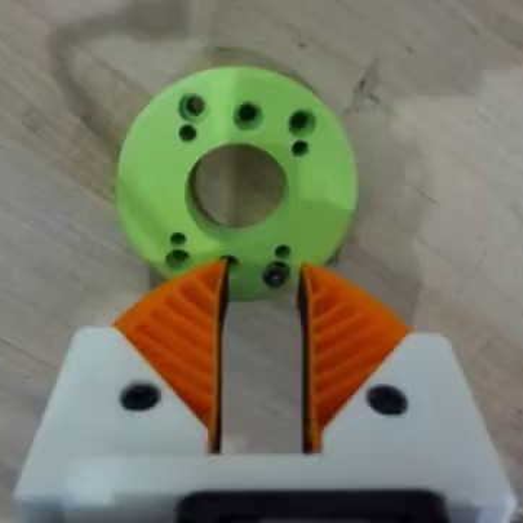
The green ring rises 2.1 cm from the work surface.
